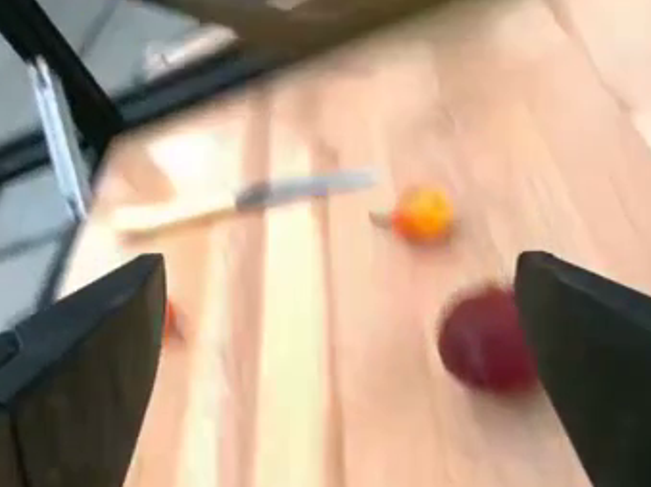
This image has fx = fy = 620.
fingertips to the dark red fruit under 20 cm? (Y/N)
Y
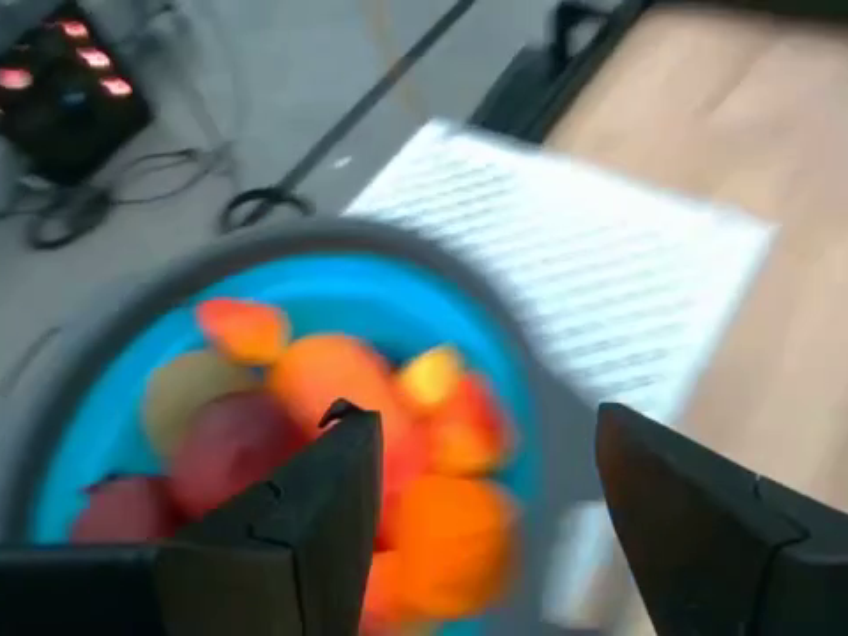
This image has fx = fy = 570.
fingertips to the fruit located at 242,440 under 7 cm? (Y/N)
N
